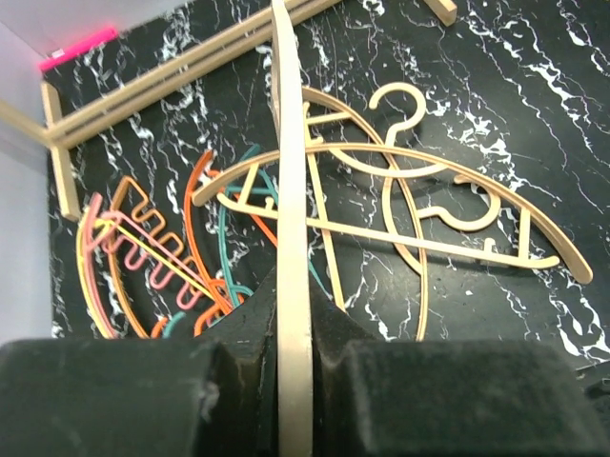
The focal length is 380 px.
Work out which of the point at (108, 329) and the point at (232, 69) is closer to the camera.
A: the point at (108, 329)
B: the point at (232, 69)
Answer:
A
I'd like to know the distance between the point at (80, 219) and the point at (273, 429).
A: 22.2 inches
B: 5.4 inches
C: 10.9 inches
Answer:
A
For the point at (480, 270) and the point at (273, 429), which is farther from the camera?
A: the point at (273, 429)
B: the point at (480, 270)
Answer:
B
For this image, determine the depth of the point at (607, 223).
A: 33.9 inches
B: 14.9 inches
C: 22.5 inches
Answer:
B
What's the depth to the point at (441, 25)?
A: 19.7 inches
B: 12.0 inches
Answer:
A
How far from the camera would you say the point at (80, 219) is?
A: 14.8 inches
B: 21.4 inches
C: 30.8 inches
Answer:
B
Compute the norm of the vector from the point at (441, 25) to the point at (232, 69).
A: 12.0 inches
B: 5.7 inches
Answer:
A
